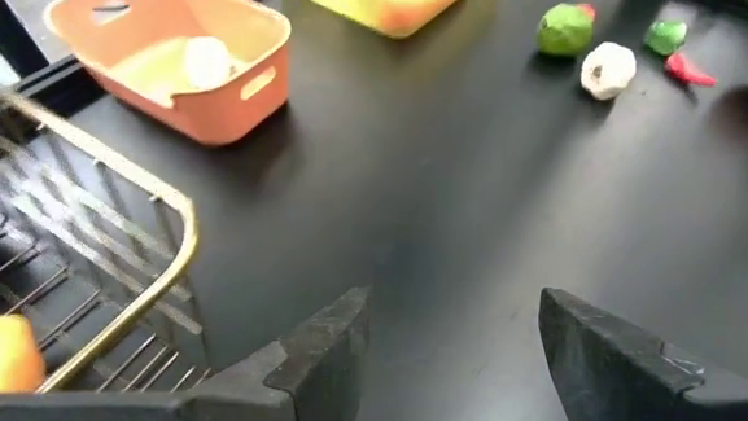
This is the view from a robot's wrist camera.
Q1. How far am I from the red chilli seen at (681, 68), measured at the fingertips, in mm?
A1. 424

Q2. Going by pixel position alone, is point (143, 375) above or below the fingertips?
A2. below

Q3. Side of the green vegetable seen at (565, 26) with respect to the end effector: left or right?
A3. right

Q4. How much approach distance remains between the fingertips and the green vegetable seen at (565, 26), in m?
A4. 0.328

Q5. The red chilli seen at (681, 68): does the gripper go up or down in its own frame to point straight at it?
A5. up

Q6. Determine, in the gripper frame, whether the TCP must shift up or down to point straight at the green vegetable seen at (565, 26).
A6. up

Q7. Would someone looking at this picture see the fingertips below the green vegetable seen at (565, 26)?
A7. yes

